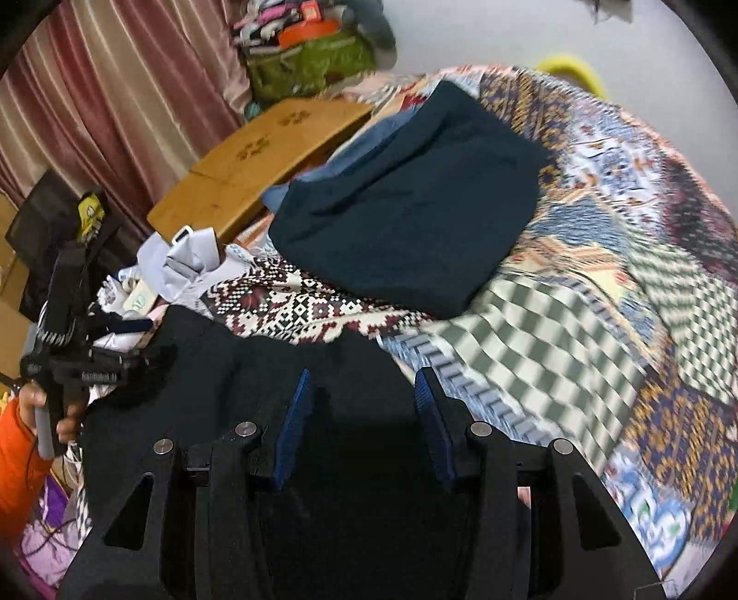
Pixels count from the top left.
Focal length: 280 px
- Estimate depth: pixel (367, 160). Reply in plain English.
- The distance between the lens and pixel (367, 160) is 30.9 cm.
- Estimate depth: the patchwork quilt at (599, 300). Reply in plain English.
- The distance between the lens and the patchwork quilt at (599, 300) is 15.3 cm.
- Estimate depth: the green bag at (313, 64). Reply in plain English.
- The distance between the lens and the green bag at (313, 64) is 89.3 cm.
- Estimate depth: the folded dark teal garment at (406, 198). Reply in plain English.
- The distance between the lens and the folded dark teal garment at (406, 198) is 28.5 cm.
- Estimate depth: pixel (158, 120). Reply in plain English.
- The distance between the lens and pixel (158, 120) is 87.2 cm.
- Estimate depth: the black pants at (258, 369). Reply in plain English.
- The distance between the lens and the black pants at (258, 369) is 17.6 cm.
